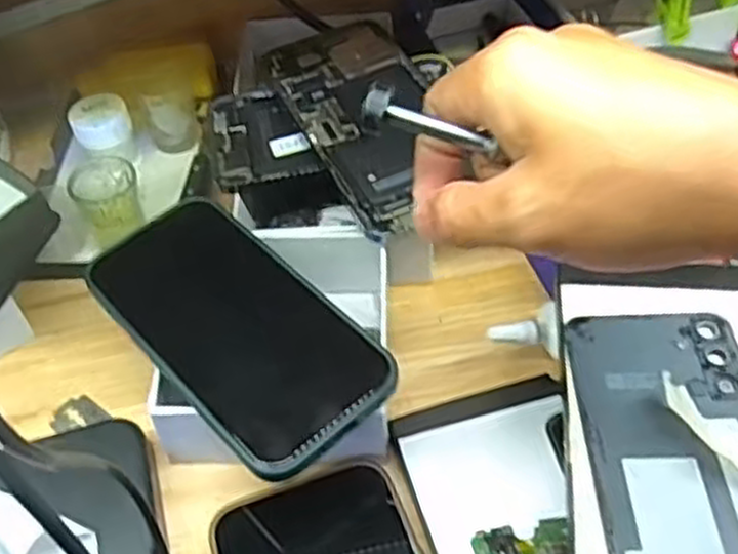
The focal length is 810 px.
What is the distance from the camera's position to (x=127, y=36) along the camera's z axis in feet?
1.78

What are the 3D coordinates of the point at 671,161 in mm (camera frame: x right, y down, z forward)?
(80, -31, 220)

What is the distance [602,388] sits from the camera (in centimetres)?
35.6

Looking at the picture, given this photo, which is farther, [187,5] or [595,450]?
[187,5]

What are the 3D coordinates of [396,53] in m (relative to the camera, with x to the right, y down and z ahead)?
(0.015, -0.126, 0.460)

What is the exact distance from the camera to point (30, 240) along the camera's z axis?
0.41m

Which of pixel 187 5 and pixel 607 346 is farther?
pixel 187 5

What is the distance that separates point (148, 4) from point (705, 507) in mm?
461

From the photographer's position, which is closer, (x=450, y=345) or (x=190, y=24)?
(x=450, y=345)

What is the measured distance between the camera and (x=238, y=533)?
0.70m

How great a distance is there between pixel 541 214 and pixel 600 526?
0.470ft

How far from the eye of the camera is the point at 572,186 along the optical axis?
231 mm

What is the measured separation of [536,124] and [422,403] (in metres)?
0.18

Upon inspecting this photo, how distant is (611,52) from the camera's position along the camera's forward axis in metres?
0.24

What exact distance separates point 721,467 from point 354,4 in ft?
1.22

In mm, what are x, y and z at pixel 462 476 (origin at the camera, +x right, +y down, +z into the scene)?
(41, 88, 359)

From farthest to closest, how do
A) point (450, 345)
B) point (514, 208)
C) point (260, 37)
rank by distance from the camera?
point (260, 37)
point (450, 345)
point (514, 208)

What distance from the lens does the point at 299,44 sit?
47.2 cm

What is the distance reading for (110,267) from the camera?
1.225ft

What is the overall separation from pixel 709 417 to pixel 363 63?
0.26 meters

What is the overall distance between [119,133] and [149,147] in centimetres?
3.4

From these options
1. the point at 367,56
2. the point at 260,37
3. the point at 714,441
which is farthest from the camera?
the point at 260,37

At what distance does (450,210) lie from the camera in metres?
0.27
